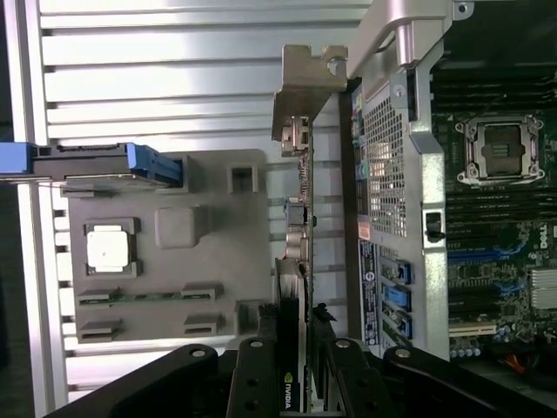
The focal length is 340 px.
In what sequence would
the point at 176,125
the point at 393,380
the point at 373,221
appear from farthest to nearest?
1. the point at 176,125
2. the point at 373,221
3. the point at 393,380

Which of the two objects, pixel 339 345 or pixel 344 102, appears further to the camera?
pixel 344 102

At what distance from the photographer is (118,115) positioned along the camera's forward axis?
38.2 centimetres

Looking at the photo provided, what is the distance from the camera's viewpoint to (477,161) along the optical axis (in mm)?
375

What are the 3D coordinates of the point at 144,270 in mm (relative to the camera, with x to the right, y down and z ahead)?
(-148, 64, 379)

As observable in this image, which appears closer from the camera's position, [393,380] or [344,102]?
[393,380]

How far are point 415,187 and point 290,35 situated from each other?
25.2 centimetres

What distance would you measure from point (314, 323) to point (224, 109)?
30.7 cm

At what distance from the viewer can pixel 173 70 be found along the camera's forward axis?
383mm

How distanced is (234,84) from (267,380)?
1.170 feet

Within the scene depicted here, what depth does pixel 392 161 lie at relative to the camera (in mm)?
273

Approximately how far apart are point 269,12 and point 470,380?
0.405 meters

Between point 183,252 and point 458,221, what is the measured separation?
30.8cm

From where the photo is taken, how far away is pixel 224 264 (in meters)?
0.385

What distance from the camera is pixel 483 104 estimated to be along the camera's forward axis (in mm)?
376

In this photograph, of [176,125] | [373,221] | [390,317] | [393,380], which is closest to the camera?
[393,380]

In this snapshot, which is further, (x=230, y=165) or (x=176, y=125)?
(x=176, y=125)

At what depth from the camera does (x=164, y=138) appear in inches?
15.14

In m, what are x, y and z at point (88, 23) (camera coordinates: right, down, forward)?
(-0.211, -0.212, 0.378)

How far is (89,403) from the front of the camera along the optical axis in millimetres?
76

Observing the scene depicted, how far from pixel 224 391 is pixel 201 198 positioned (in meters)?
0.299

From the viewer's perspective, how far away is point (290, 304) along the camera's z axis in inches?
5.45

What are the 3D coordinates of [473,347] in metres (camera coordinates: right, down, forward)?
(0.221, 0.152, 0.383)
